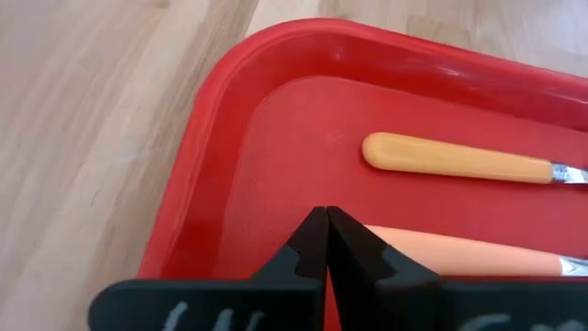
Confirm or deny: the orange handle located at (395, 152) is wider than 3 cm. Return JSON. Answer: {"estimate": false}
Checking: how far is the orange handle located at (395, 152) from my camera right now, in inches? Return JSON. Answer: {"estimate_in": 5.4}
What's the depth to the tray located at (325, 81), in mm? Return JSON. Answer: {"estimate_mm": 157}
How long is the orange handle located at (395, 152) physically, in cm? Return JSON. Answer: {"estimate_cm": 9.6}
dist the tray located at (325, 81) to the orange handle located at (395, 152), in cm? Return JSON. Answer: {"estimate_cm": 5.3}
